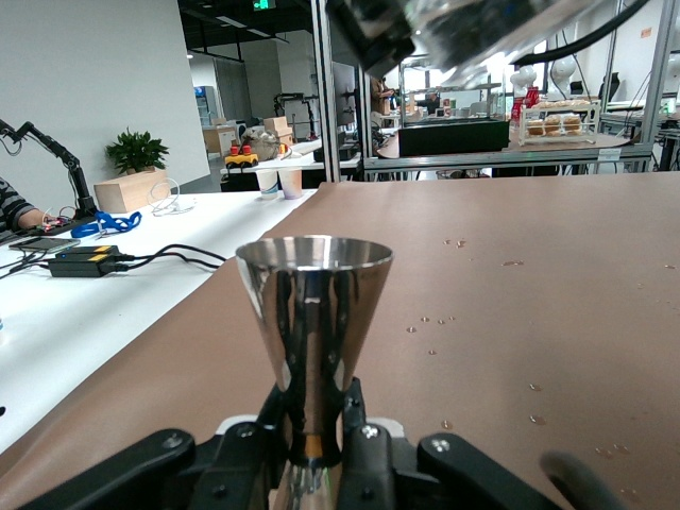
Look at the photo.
what's the gap in depth from the surface at (316, 228) to the surface at (539, 164)
1) 1.380 meters 2) 0.872 meters
2)
Between the surface at (316, 228) and the surface at (554, 283), what's the distance?
1) 0.781 meters 2) 0.484 meters 3) 0.300 meters
2)
Estimate the distance from the camera to the surface at (397, 240).
1) 0.766 meters 2) 0.354 meters
1)
Please estimate how far the surface at (470, 374) lies from the surface at (539, 164).
1) 3.256 meters 2) 4.601 meters 3) 1.630 meters 4) 2.304 meters
3)
